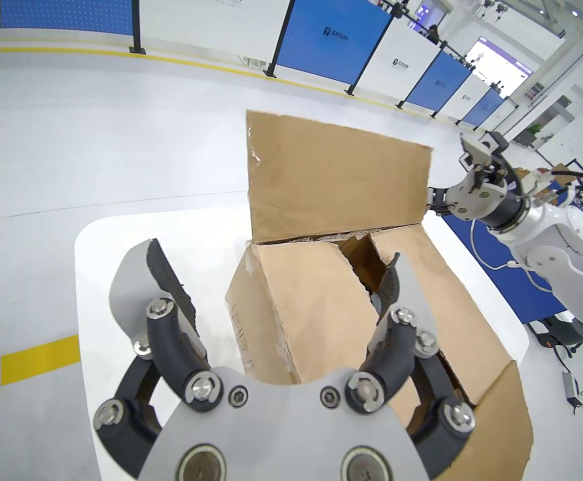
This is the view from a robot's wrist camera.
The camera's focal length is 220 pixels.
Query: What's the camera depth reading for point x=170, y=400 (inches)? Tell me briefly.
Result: Around 9.6 in.
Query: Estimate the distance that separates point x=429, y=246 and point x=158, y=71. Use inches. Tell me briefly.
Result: Close to 99.9 in.
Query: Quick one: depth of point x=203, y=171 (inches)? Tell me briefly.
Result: I'd say 54.2 in.
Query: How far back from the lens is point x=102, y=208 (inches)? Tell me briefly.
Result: Roughly 40.0 in from the viewpoint.
